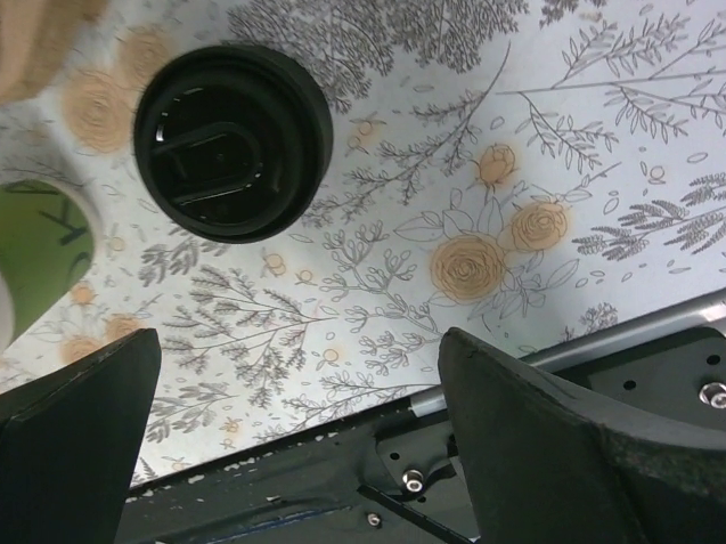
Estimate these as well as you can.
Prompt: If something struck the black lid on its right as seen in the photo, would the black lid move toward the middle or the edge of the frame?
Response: the edge

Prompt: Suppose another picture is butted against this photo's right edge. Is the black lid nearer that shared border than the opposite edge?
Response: no

